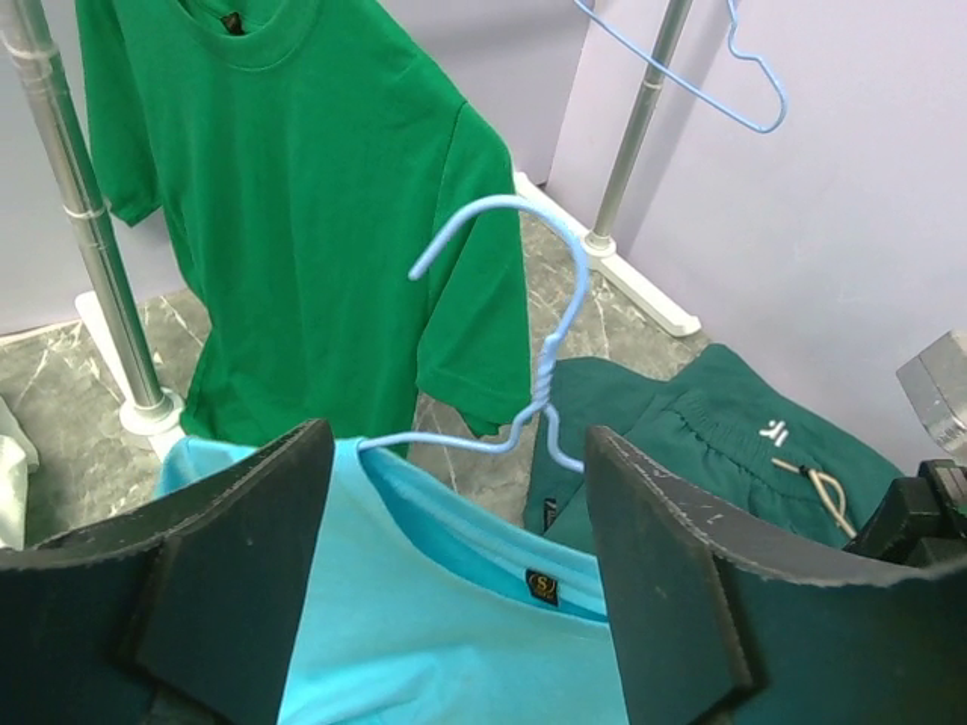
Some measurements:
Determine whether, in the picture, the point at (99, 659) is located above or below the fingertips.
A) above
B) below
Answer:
B)
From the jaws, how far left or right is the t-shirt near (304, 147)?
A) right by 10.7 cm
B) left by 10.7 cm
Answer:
B)
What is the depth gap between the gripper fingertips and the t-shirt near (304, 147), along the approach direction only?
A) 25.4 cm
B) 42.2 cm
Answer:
A)
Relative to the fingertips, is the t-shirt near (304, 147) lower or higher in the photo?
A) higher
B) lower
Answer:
A)
